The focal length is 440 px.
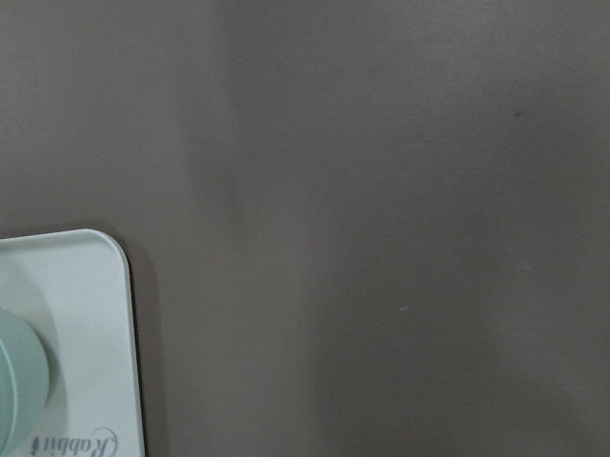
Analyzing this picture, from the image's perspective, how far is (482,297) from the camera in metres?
0.276

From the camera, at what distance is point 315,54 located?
0.303 meters

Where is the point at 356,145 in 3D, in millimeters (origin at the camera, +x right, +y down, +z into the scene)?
(34, -55, 296)

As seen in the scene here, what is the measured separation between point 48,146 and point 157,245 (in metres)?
0.131

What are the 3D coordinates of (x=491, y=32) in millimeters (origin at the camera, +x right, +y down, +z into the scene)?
(115, -121, 273)

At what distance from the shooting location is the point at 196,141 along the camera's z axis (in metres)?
0.327

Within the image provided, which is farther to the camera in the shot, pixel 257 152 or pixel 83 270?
pixel 83 270

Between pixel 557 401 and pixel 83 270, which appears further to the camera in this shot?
pixel 83 270

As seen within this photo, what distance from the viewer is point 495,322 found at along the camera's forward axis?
275 mm

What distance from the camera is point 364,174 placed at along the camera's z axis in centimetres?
29.5

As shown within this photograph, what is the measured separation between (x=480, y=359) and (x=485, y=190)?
106 millimetres

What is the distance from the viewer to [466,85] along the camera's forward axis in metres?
0.277

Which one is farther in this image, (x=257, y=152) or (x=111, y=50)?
(x=111, y=50)

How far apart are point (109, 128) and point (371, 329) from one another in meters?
0.253

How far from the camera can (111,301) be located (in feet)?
1.135

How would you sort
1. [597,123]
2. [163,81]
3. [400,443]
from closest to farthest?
[597,123], [400,443], [163,81]

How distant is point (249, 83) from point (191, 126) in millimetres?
54

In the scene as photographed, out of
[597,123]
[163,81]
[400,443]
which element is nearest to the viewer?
[597,123]

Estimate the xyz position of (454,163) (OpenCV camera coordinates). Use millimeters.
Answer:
(94, -41, 280)

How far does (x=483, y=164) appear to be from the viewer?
0.903 feet

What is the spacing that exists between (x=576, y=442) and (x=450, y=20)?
0.888 feet

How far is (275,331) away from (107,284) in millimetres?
142

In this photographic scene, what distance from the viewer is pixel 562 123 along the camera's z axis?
263 millimetres
